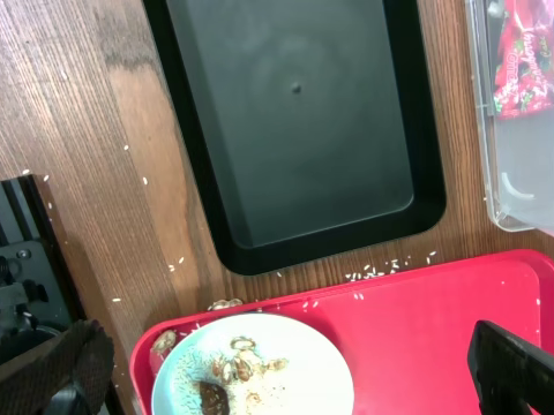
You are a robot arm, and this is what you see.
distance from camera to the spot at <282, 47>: 30.4 centimeters
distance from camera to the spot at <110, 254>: 33.3 centimeters
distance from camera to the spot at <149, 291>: 34.1 centimeters
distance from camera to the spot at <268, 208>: 32.9 centimeters
